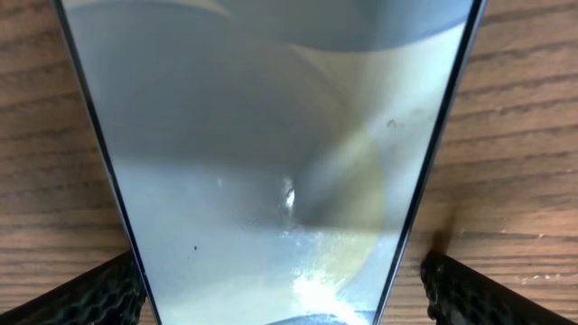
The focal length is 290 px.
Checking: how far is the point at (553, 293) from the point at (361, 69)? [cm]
10.9 centimeters
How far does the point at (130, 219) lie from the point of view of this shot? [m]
0.080 meters
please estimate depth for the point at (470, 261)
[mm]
94 millimeters
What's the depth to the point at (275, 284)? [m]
0.091 meters
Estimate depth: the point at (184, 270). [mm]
88 millimeters
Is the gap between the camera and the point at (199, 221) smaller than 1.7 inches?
no
